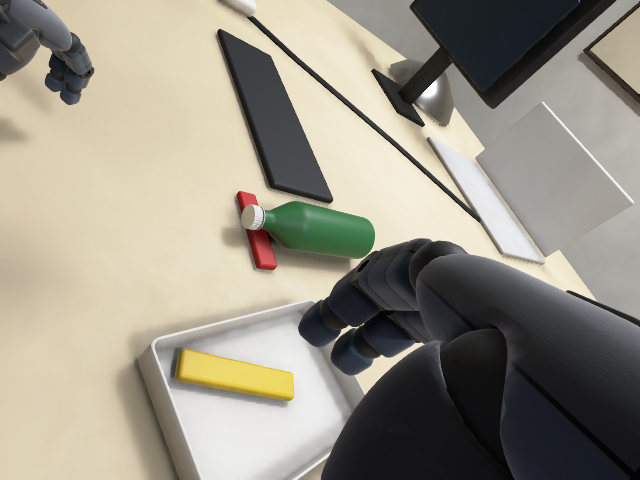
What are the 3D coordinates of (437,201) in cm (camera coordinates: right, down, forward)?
(32.6, -10.7, 114.8)

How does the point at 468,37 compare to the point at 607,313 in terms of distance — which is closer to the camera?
the point at 607,313

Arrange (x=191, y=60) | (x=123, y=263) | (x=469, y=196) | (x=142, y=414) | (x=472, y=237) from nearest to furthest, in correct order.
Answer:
1. (x=142, y=414)
2. (x=123, y=263)
3. (x=191, y=60)
4. (x=472, y=237)
5. (x=469, y=196)

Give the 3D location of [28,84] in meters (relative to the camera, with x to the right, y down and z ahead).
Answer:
(-0.340, -0.181, 0.482)

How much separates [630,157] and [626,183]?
18.3 centimetres

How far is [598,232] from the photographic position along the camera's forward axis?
2951mm

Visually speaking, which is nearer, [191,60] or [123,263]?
[123,263]

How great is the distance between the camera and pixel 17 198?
1.287ft

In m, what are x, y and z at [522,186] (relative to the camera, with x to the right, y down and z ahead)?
(0.729, -0.193, 1.490)

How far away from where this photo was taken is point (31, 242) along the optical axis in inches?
14.81

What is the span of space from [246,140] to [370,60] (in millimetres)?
1131

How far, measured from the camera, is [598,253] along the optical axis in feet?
9.63

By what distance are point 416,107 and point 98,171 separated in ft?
4.69

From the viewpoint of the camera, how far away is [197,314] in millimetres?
442

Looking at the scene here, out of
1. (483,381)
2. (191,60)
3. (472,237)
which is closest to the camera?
(483,381)

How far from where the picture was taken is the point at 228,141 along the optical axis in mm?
673

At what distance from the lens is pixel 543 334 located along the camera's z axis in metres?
0.06

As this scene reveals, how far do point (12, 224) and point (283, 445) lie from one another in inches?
12.92

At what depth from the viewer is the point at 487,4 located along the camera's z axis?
4.289 feet

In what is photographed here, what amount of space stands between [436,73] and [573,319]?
1570mm

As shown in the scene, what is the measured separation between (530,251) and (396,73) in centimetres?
87.1

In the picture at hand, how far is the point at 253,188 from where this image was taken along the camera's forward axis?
25.21 inches

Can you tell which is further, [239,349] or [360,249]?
[360,249]
